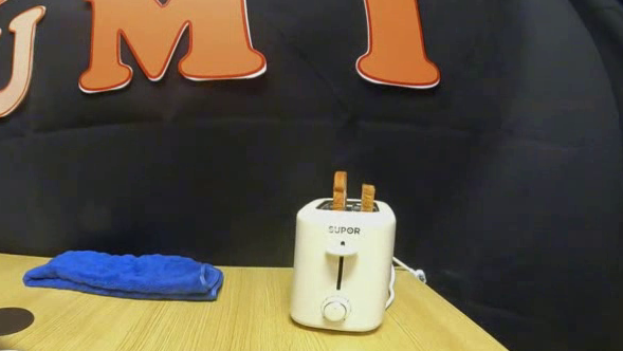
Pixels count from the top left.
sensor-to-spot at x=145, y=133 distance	0.563 metres
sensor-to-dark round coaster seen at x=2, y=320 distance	0.275 metres
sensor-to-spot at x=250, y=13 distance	0.529 metres
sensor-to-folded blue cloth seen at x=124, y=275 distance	0.473 metres
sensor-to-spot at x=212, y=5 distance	0.527 metres
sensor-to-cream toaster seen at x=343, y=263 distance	0.368 metres
